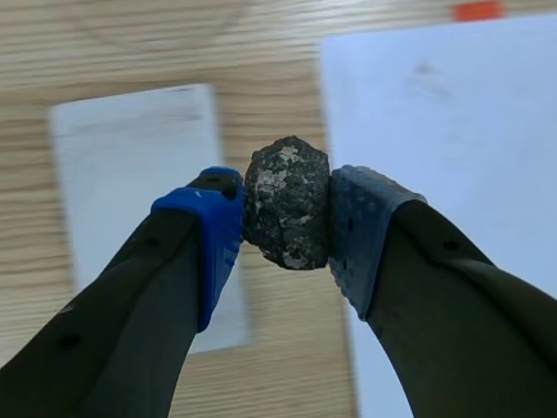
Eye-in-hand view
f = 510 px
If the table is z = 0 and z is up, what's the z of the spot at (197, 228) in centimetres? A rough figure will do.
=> Its height is 9 centimetres.
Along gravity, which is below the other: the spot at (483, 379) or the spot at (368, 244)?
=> The spot at (368, 244) is lower.
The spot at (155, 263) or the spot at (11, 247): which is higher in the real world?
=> It's the spot at (155, 263).
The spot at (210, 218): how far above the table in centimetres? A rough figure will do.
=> It's 9 centimetres up.
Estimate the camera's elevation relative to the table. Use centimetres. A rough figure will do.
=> The camera is at 20 centimetres.
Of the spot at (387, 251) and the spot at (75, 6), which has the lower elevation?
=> It's the spot at (75, 6).
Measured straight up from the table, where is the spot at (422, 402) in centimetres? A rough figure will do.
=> It's 10 centimetres up.
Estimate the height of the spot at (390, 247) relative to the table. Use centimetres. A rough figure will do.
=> It's 9 centimetres up.
